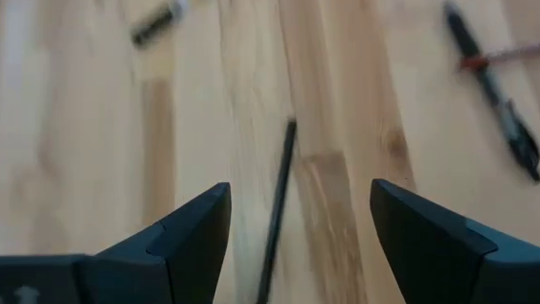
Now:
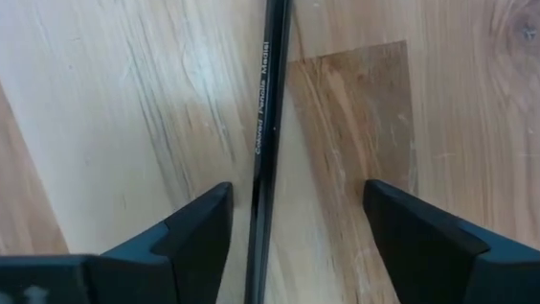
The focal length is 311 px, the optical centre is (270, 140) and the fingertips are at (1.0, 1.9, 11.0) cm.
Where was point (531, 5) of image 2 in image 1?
[397, 139]
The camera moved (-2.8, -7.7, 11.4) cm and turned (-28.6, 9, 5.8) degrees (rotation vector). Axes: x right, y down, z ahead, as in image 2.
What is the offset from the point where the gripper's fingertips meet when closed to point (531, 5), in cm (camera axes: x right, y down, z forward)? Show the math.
In image 1: (397, 139)
Lens distortion: small
Without the rotation = (397, 139) rotated by (28.6, -9, -5.8) degrees = (347, -39)
Parallax in x = 347 - 531 = -184 px
Pixels from centre = 347 - 270 = 77 px
Depth = (focal length · move right - pixels from centre · move ahead) / parallax = (311 · (-2.8) - 77 · 11.4) / (-184) = (-870.8 - 877.8) / (-184) = -1748.6 / (-184) = 9.5 cm
Right of the camera = (x - centre x) · depth / focal length = (531 - 270) · 9.5 / 311 = 8.0 cm
Down from the camera = (y - centre y) · depth / focal length = (5 - 140) · 9.5 / 311 = -4.1 cm
From the fingertips = (right, down, depth) - fingertips = (8.0, -4.1, 9.5) - (1.0, 1.9, 11.0) = (7.0, -6.0, -1.5) cm
Is that point where the fingertips would close? no
